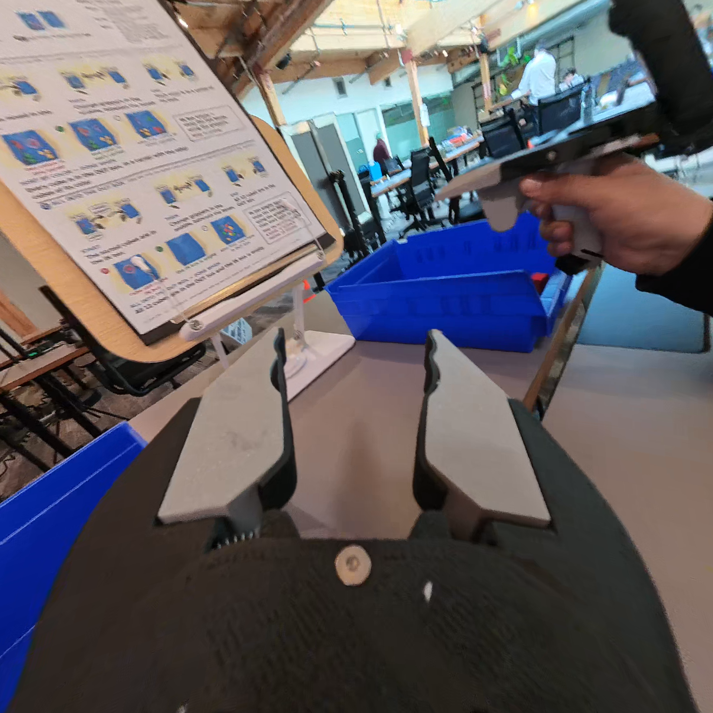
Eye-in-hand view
Input: For this image, determine the depth of the spot at pixel (26, 396).
Output: 279.5 centimetres
Input: How far apart, point to point, are the spot at pixel (536, 372) and the spot at pixel (26, 396)?
Output: 412.0 centimetres
Input: Estimate how far from the lens the spot at pixel (85, 280) is.
Output: 29.5 centimetres
